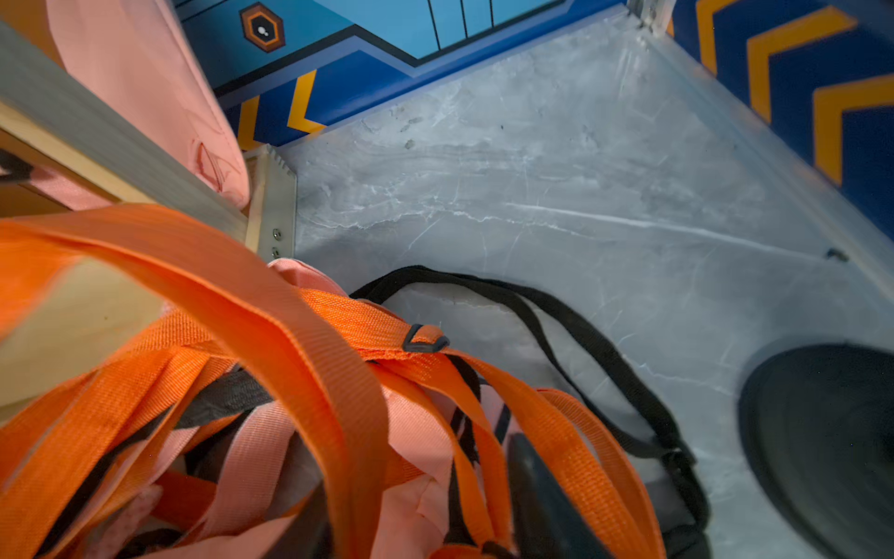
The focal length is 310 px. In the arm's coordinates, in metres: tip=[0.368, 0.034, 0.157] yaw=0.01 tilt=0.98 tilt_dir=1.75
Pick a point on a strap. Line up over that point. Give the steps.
Strap: pixel (668, 449)
Going straight down, the gripper lands at: (491, 452)
Gap right in the picture ≈ 0.104 m
Gap up in the picture ≈ 0.002 m
Picture right, in the arm's axes = (cos(yaw), sin(yaw)) = (cos(0.01), sin(0.01)) = (1.000, 0.010)
Picture up, in the arm's axes = (-sin(yaw), cos(yaw)) = (-0.010, 1.000)
Move = gap right × picture right + gap up × picture up = 0.104 × (1.000, 0.010) + 0.002 × (-0.010, 1.000) = (0.104, 0.003) m
Target = tip + move = (0.368, 0.034) + (0.104, 0.003) = (0.472, 0.037) m
Length of the move = √(0.104² + 0.003²) = 0.104 m
Lined up already (within 0.02 m)? 0.104 ≥ 0.02, so no
